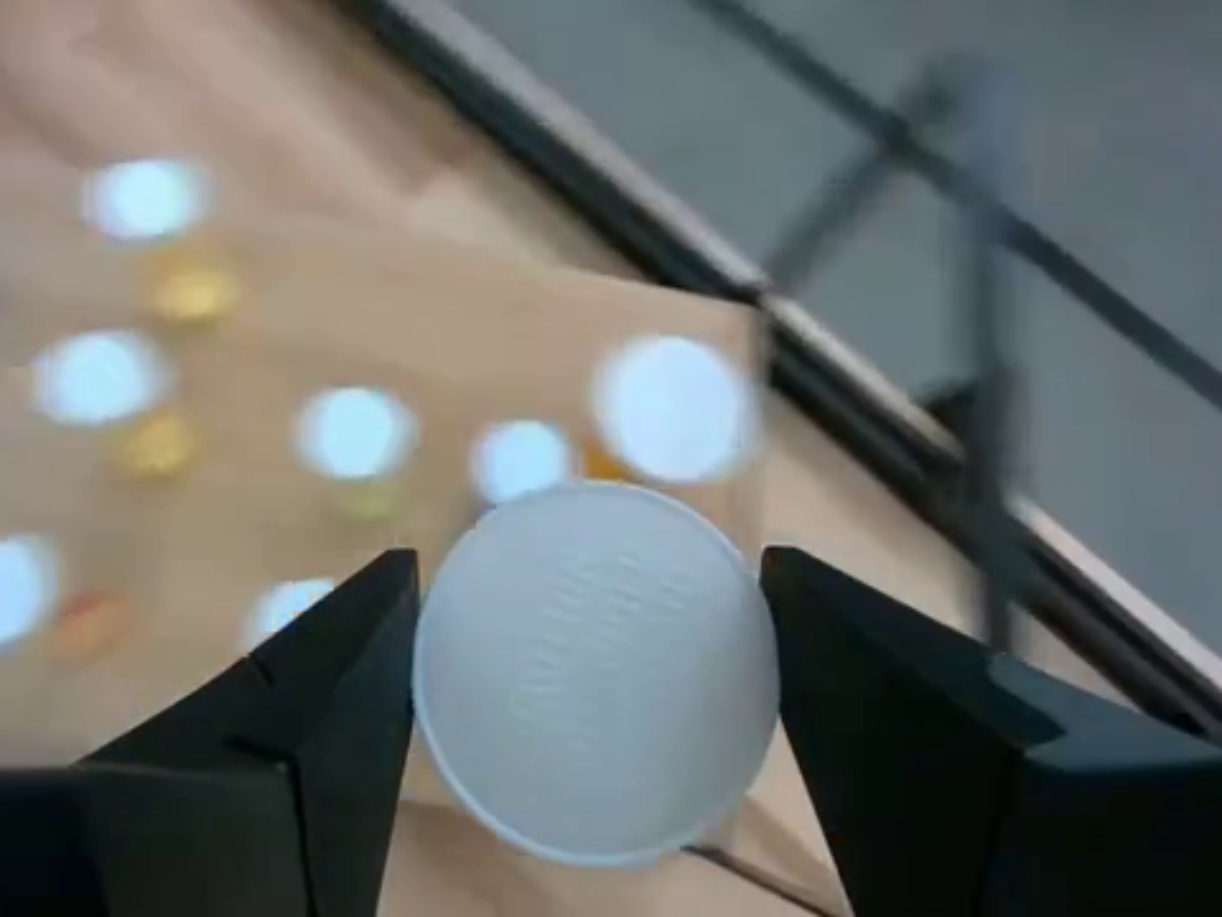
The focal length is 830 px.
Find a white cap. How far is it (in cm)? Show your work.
Location: (596, 668)
Edges: (596, 482), (596, 864)
Size in the image = 864 - 482 = 382 px
Real size ≈ 4.3 cm
Distance = focal length × real size / size in the image = 830 × 4.3 / 382 = 9.3 cm
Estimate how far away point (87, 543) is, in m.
0.26
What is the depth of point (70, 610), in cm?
25.3
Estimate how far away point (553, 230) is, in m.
0.37
